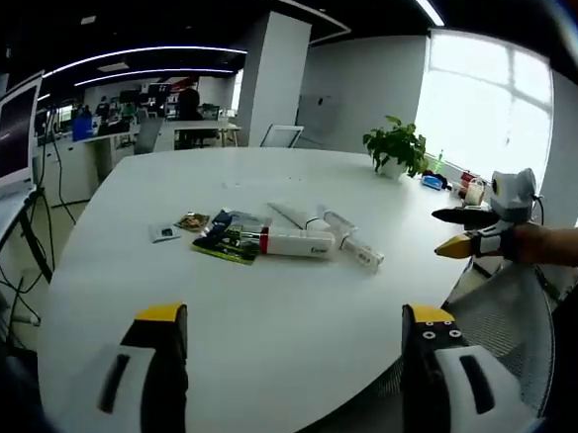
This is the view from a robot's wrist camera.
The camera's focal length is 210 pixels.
**the depth at the surface at (x=421, y=285)?**
approx. 12.8 in

**Q: distance between the surface at (x=319, y=146) and the surface at (x=264, y=170)?**
approx. 116.4 in

**which is nearer, the surface at (x=389, y=335) or the surface at (x=337, y=118)**
the surface at (x=389, y=335)

**Work out how far the surface at (x=421, y=285) is from the surface at (x=389, y=335).**
approx. 5.9 in

**Please tell me the depth of the surface at (x=319, y=146) as seen from the camera.**
approx. 137.7 in

**distance from the surface at (x=337, y=118) to the surface at (x=283, y=196)?**
approx. 118.1 in

